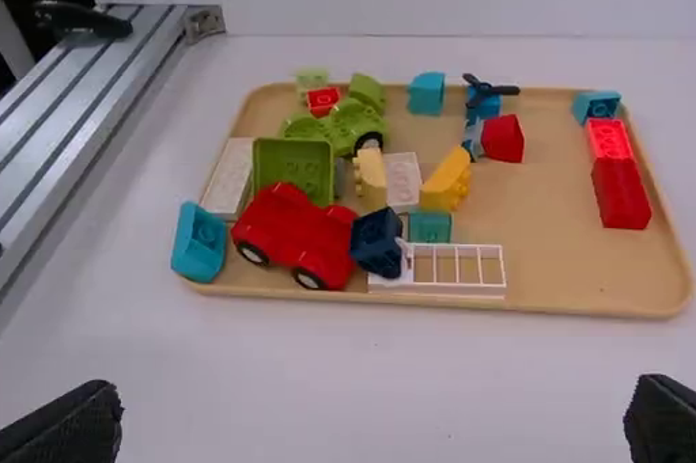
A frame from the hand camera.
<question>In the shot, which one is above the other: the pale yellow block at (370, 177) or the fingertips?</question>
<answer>The pale yellow block at (370, 177) appears above the fingertips in the shot.</answer>
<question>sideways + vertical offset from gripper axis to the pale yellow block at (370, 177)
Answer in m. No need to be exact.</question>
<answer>The in-plane displacement from the gripper axis to the pale yellow block at (370, 177) amounts to 0.01 metres left and 0.09 metres down.</answer>
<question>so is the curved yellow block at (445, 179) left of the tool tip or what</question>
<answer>no</answer>
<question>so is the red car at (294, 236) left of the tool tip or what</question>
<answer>yes</answer>
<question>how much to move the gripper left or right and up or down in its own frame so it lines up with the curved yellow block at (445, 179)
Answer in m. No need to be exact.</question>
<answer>Move the gripper 0.05 metres right and 0.09 metres down.</answer>
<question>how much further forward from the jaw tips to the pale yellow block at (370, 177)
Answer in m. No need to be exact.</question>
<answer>Looks like 0.33 metres.</answer>
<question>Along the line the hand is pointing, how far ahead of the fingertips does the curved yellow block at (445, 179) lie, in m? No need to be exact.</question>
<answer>I'd say 0.32 metres.</answer>
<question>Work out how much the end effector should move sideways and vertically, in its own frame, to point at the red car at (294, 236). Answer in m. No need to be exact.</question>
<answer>The sideways and vertical offset from the gripper's axis to the red car at (294, 236) is 0.06 metres left and 0.11 metres down.</answer>
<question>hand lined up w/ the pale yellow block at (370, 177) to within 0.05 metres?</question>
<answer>no</answer>
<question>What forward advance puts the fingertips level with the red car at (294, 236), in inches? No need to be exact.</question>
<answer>Roughly 10 inches.</answer>
